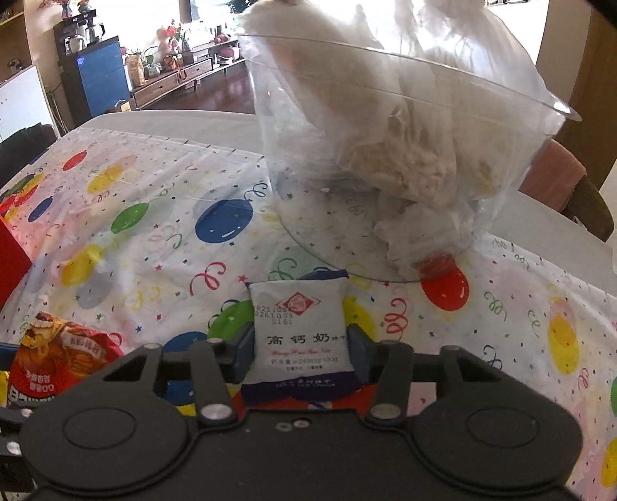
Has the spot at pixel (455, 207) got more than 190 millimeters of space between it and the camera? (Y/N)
N
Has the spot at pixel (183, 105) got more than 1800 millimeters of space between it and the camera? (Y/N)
Y
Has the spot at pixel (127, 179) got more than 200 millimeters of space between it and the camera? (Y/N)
Y
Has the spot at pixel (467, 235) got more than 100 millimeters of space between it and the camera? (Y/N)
Y
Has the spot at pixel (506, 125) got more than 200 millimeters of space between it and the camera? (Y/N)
N
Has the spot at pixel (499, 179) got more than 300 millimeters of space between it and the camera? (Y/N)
N
